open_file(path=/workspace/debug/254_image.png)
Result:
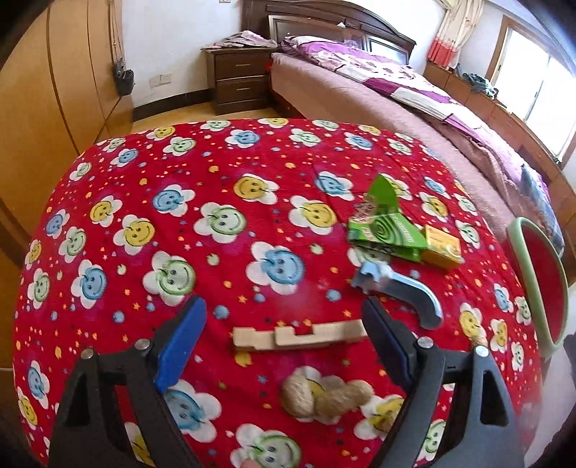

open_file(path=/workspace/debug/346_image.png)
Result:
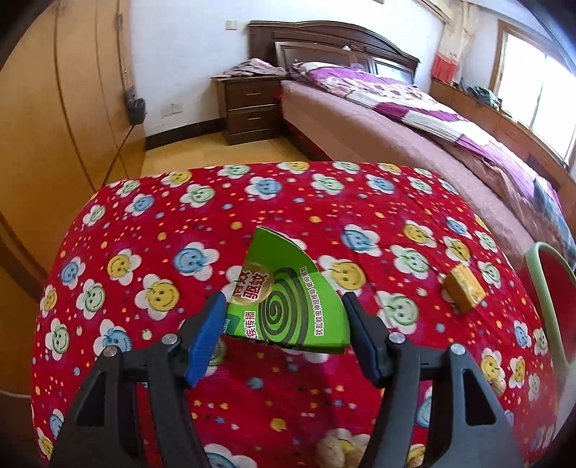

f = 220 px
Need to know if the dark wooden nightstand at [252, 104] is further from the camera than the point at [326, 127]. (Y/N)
Y
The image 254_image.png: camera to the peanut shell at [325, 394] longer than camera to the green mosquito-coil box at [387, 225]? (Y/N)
N
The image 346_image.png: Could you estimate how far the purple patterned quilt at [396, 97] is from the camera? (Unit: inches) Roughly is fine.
About 47 inches from the camera.
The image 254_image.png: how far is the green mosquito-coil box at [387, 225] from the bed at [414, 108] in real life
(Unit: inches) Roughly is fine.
Somewhere around 37 inches.
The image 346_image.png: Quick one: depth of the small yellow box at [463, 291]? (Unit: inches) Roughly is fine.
It's roughly 5 inches from the lens.
